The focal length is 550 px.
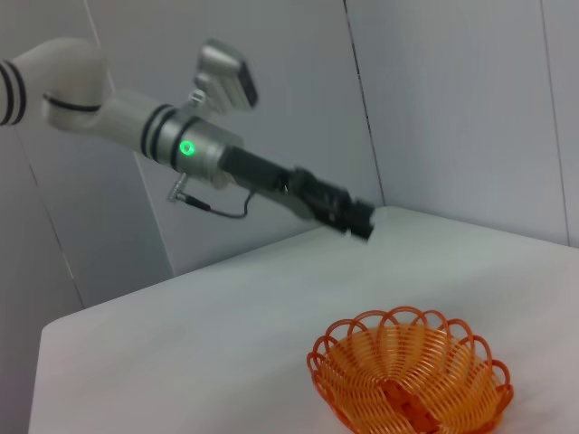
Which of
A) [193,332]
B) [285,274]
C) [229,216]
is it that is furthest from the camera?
[229,216]

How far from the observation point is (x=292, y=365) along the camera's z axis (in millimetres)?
517

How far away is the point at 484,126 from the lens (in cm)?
69.0

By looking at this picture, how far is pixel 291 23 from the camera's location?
2.877ft

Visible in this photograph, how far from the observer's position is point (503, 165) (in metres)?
0.684

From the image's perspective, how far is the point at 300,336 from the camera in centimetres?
57.1

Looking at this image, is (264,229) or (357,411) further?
(264,229)

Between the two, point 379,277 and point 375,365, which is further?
point 379,277

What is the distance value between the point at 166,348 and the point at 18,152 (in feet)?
1.885

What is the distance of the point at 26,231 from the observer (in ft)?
3.355

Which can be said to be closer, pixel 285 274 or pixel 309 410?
pixel 309 410

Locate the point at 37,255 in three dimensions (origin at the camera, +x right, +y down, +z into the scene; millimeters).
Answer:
(-484, 70, 1037)

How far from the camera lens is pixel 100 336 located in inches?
27.85

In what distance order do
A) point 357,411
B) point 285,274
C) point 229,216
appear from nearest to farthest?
point 357,411 < point 285,274 < point 229,216

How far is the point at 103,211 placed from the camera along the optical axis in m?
1.056

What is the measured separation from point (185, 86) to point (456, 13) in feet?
1.324

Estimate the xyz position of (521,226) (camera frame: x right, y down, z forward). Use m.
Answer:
(0.284, 0.010, 0.693)

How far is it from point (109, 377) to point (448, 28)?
1.876 ft

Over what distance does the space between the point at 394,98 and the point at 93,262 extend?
647 mm

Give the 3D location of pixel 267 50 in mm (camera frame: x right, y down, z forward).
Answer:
(-45, -267, 872)

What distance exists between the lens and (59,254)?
3.446ft

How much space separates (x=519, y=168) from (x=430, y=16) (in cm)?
22.9

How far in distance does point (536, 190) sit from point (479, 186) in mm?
101
